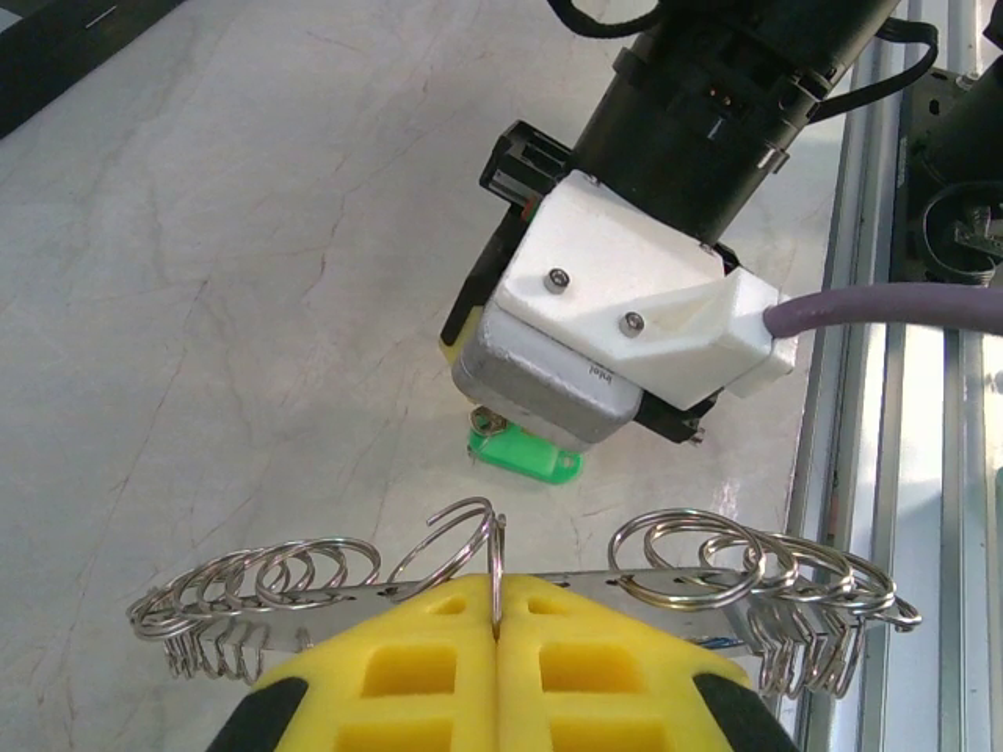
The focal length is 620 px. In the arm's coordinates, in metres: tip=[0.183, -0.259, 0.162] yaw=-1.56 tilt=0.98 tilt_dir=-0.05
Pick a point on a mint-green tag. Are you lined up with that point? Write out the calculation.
Mint-green tag: pixel (524, 456)
Where the gripper would land, going straight down: (459, 681)
Error right in the image ≈ 0.024 m
Error up in the image ≈ 0.083 m
Image right, in the arm's axes = (cos(yaw), sin(yaw)) = (cos(-1.56), sin(-1.56)) = (0.011, -1.000)
Image up, in the arm's axes = (-sin(yaw), cos(yaw)) = (1.000, 0.011)
Move = error right × image right + error up × image up = 0.024 × (0.011, -1.000) + 0.083 × (1.000, 0.011) = (0.083, -0.023) m
Target = tip + move = (0.183, -0.259) + (0.083, -0.023) = (0.266, -0.282) m
Length of the move = √(0.083² + (-0.023)²) = 0.086 m
Lined up (within 0.02 m)? 0.086 ≥ 0.02, so no
